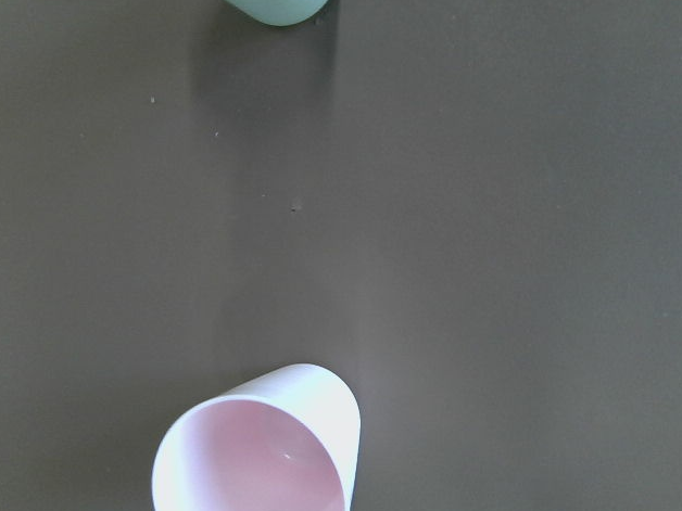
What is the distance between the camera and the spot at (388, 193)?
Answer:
About 249 mm.
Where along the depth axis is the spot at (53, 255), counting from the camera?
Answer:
About 293 mm.
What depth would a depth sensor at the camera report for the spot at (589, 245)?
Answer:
About 231 mm.
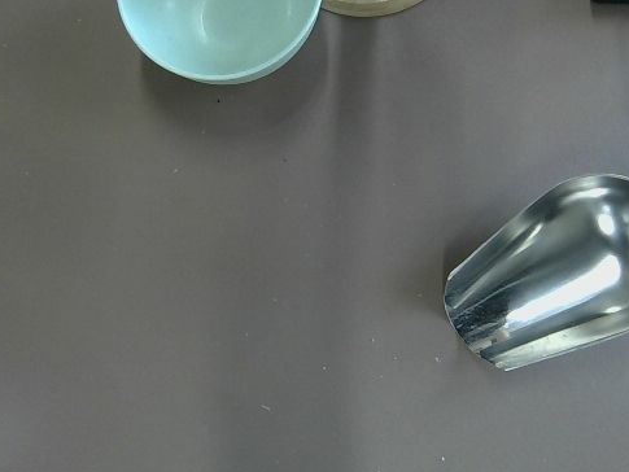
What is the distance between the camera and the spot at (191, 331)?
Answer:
About 419 mm.
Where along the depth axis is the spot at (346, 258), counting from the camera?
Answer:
About 411 mm.
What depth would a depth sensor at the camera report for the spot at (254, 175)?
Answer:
About 422 mm.
